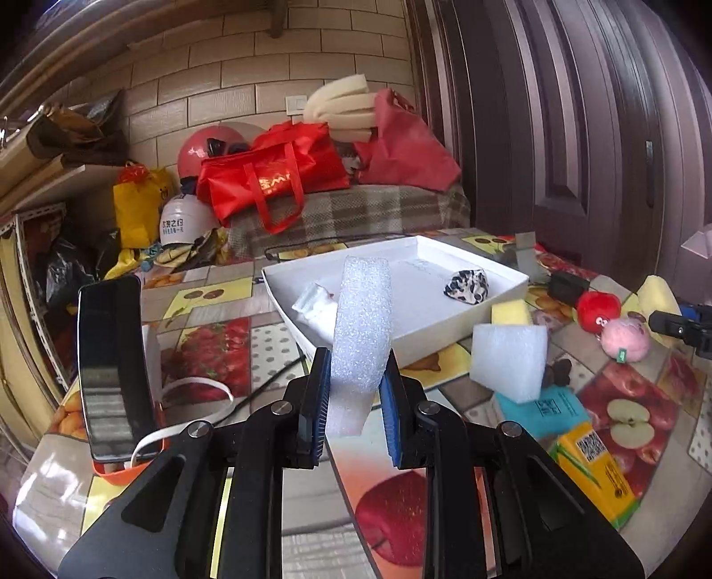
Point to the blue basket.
I don't see the blue basket anywhere in the frame.
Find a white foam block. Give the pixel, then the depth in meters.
[507, 361], 0.162 m
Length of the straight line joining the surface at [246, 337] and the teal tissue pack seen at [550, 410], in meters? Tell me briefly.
~0.313 m
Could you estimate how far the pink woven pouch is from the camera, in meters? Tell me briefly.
No pink woven pouch in view, so I can't say.
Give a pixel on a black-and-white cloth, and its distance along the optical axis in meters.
[467, 287], 0.328 m
